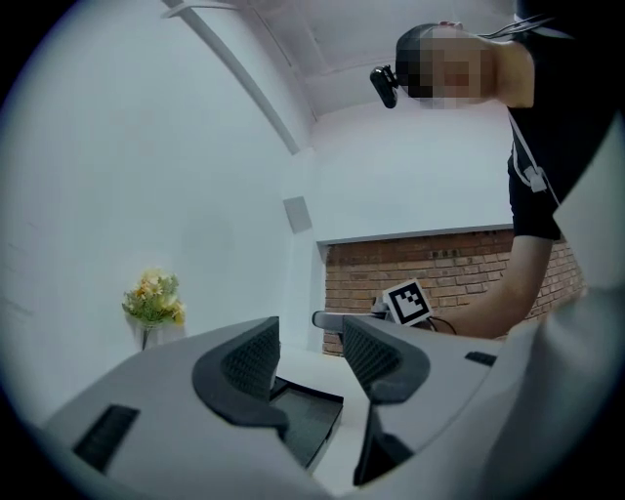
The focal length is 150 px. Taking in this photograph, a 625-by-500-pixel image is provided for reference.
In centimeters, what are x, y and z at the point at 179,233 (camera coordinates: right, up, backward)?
(-39.9, 4.2, -35.5)

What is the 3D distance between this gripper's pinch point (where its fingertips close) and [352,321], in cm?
2.9

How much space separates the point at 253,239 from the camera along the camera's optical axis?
2.158 ft

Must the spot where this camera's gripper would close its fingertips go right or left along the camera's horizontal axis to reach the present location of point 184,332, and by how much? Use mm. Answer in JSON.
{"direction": "left", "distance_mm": 395}

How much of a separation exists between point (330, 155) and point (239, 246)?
1076mm

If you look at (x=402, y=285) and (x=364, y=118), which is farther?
(x=364, y=118)

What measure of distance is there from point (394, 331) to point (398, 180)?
1.06 metres

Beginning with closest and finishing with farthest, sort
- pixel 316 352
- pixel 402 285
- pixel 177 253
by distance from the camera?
pixel 402 285, pixel 177 253, pixel 316 352

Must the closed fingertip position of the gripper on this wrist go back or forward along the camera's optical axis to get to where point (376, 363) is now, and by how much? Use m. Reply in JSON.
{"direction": "back", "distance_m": 0.048}

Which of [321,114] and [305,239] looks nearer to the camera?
[305,239]

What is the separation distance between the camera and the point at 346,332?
94 mm

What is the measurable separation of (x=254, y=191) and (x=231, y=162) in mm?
175

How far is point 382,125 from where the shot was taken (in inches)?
41.23

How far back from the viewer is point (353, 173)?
99.7 cm

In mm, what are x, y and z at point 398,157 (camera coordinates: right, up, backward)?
(637, 661, -887)

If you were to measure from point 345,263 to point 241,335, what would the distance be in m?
0.96

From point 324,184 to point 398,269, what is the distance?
2.608ft

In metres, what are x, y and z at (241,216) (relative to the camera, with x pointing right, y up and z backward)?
(-0.304, 0.137, -0.598)

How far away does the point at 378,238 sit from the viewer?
83.4cm

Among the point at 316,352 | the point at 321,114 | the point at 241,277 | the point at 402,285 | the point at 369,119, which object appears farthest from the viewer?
the point at 321,114

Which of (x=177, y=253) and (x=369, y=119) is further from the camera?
(x=369, y=119)

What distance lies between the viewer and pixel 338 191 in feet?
3.26

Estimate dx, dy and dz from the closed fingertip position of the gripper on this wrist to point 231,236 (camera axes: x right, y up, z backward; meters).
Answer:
(-0.326, 0.097, -0.435)

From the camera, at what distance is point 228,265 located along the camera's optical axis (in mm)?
518

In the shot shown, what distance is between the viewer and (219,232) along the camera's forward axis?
49.2 centimetres

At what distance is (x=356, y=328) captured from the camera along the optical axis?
8.2 cm

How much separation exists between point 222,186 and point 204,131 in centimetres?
23.8
